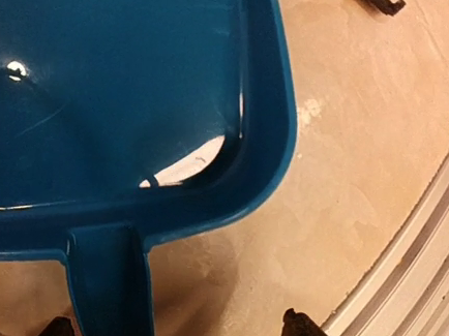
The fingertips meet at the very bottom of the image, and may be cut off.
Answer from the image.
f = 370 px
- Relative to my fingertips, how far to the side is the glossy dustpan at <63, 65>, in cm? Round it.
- left: 4 cm
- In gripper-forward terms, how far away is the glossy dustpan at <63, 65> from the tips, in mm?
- 45 mm
